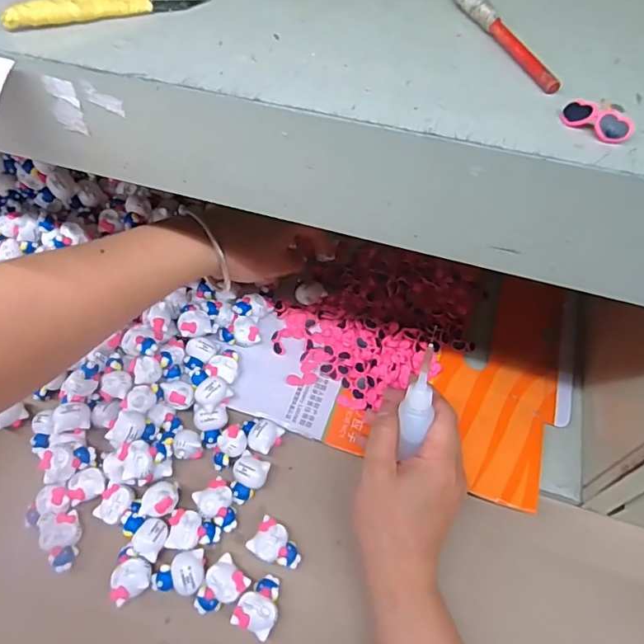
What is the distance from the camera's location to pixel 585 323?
0.460 meters

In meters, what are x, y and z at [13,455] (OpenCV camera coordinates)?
(-0.237, 0.102, 0.386)

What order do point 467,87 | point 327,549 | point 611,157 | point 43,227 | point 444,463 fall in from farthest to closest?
point 43,227
point 327,549
point 444,463
point 467,87
point 611,157

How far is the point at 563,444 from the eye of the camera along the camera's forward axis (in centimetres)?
39.6

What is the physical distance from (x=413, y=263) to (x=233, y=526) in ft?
0.902

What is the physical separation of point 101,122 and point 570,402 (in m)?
0.387

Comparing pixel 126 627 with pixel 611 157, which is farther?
pixel 126 627

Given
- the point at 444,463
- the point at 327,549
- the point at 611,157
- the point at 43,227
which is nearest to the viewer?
the point at 611,157

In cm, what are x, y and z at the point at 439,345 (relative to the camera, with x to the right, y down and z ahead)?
(10.0, 2.0, 43.7)

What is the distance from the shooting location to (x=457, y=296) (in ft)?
1.532

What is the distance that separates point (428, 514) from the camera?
31.3 centimetres

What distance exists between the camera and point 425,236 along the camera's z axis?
8.64 inches

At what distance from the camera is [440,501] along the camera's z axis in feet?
1.034

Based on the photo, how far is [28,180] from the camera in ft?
1.391

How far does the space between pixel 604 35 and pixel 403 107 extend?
11.1cm

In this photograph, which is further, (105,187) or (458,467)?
(105,187)

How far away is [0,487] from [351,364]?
280 mm

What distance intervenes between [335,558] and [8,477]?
24.8 cm

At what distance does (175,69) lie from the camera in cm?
20.1

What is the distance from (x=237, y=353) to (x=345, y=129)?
272 millimetres

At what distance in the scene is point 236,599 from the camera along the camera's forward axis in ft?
1.085

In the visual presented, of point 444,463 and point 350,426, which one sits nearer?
point 444,463

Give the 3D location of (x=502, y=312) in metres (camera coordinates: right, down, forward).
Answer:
(0.161, -0.009, 0.461)
